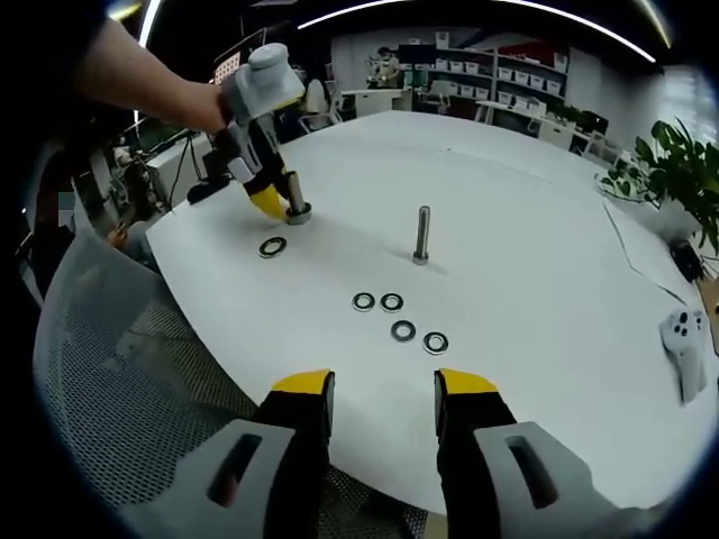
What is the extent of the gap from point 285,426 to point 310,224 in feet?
0.86

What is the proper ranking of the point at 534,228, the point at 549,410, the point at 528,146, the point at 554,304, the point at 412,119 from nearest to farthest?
the point at 549,410 < the point at 554,304 < the point at 534,228 < the point at 528,146 < the point at 412,119

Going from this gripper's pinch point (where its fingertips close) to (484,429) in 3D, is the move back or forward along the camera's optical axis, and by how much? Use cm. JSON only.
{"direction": "back", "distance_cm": 7.1}

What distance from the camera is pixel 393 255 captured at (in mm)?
246

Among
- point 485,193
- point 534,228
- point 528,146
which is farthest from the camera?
point 528,146

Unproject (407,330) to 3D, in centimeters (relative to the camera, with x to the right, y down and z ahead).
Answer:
(2.6, 5.0, 18.3)

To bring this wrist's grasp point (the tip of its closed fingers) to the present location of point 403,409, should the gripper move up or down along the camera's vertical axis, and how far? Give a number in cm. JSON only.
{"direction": "down", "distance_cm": 4.0}

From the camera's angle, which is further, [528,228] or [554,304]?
[528,228]

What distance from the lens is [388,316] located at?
19.4 cm

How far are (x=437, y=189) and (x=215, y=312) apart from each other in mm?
347

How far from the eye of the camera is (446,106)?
3.76m

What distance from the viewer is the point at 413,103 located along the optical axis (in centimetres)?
335.2

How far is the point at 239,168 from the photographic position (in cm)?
20.8

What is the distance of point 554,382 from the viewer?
13.3 centimetres

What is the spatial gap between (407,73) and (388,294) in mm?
4371

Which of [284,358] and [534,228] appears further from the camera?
[534,228]

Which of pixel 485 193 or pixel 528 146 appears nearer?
pixel 485 193

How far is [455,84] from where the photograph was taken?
360.8 cm

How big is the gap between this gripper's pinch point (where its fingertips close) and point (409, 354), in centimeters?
4.5

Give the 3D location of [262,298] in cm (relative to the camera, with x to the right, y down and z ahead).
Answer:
(-11.0, 2.9, 21.3)

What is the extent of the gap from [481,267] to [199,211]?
19.76 inches

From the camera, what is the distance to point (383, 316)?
0.639 feet

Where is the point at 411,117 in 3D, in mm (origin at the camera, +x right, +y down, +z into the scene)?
(156, -640, 849)

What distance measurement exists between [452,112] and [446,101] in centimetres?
26.4

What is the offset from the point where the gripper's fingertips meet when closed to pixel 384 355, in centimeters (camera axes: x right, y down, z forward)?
(-0.4, 1.0, 4.2)

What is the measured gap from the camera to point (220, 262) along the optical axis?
25.7 centimetres

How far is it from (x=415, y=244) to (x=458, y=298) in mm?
83
